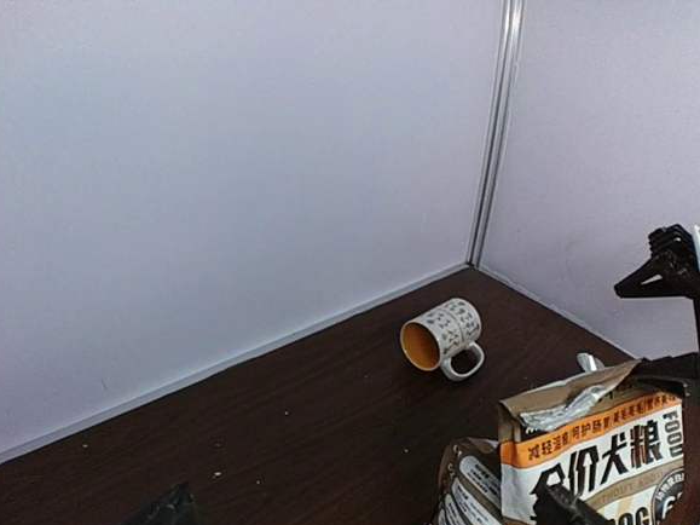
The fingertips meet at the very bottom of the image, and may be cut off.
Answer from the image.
Depth-wise, along the approach, the dog-food bag located at (599,434) lies in front of the fingers by 15 cm.
Relative to the jaws, the side-to-side position of the dog-food bag located at (599,434) is 19 cm to the right.
